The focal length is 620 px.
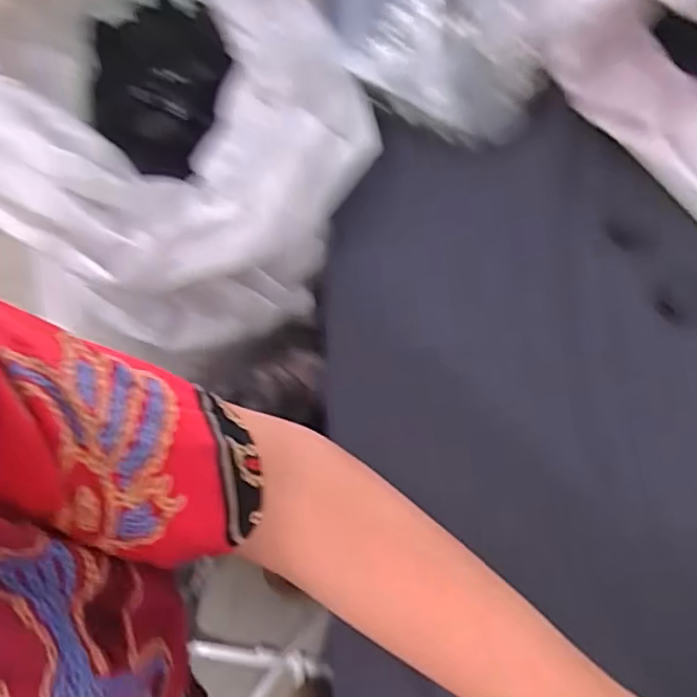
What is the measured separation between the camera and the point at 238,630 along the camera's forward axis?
78.7 centimetres

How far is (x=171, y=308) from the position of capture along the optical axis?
499 mm

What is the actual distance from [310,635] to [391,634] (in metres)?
0.535

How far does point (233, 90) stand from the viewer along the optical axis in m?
0.499

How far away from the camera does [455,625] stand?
0.930 ft

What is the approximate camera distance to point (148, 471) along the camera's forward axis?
24.5cm

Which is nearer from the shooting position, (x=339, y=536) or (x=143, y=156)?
(x=339, y=536)

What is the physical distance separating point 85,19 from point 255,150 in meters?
0.271

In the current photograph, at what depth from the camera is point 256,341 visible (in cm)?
50.6

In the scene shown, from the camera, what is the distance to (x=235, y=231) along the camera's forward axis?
0.431 metres

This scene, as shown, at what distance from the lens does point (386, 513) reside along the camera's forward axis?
0.307m

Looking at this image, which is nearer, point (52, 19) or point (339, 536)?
point (339, 536)

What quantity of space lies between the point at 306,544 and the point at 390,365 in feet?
0.678

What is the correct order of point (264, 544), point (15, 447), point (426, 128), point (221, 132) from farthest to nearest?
1. point (426, 128)
2. point (221, 132)
3. point (264, 544)
4. point (15, 447)

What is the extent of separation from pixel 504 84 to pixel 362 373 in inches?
11.57

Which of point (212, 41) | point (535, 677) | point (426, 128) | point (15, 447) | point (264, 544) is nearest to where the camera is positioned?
point (15, 447)

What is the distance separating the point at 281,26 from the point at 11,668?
45.7cm

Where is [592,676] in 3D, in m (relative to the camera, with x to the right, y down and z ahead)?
(0.109, 0.148, 0.279)

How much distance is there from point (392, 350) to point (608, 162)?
9.03 inches

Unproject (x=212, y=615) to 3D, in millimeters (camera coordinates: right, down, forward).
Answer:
(-183, 358, 799)

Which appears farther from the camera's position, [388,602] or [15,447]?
[388,602]

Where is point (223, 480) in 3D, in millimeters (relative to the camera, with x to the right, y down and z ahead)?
(-57, 60, 273)

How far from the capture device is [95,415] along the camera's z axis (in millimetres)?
232
